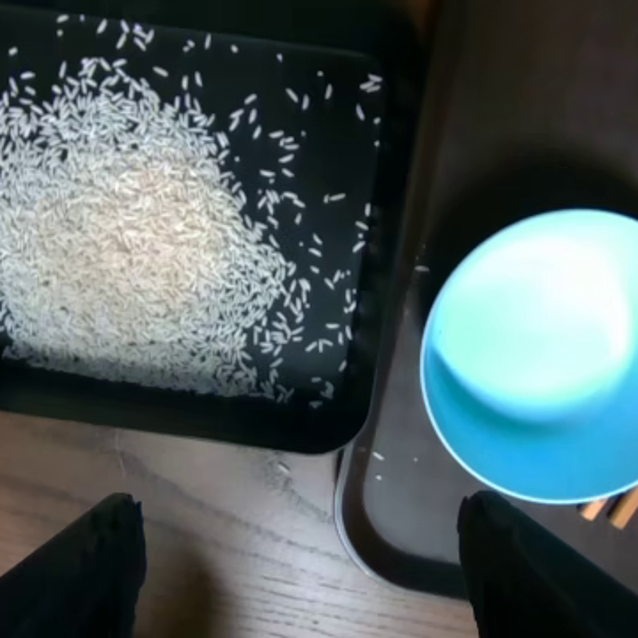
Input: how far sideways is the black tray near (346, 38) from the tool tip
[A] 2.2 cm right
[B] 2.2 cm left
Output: [A] 2.2 cm right
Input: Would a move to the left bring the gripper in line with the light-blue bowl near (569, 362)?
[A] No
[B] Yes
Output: [A] No
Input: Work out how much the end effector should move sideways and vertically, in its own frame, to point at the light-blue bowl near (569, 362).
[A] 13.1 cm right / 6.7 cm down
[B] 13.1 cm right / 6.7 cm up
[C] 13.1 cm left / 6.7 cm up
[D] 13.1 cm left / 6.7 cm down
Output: [A] 13.1 cm right / 6.7 cm down
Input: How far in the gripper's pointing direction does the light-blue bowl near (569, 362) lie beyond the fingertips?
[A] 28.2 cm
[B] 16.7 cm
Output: [B] 16.7 cm
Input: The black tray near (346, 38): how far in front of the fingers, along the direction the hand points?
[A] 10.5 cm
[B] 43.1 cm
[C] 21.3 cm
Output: [C] 21.3 cm
